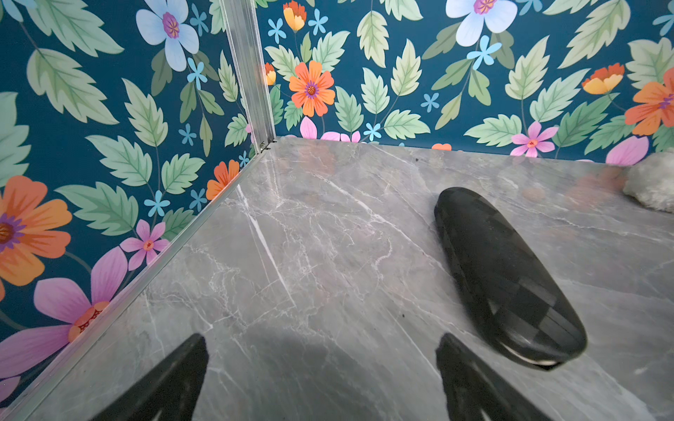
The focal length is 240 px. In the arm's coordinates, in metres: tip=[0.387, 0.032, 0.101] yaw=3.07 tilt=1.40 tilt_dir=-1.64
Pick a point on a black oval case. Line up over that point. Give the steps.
Black oval case: pixel (507, 277)
Spot straight below the gripper: (331, 415)
Offset right in the picture ~ 0.130 m
Offset up in the picture ~ 0.062 m
Picture right, in the arm's axes = (cos(yaw), sin(yaw)) = (cos(3.07), sin(3.07)) = (-0.997, 0.072)
Picture up, in the arm's axes = (-sin(yaw), cos(yaw)) = (-0.072, -0.997)
Move = offset right * picture right + offset up * picture up = 0.130 * (-0.997, 0.072) + 0.062 * (-0.072, -0.997) = (-0.134, -0.052) m
Goal = tip + move = (0.387, 0.032) + (-0.134, -0.052) = (0.253, -0.020) m
Length of the move = sqrt((-0.134)**2 + (-0.052)**2) = 0.144 m
Lined up already (within 0.02 m)? 0.144 >= 0.02, so no
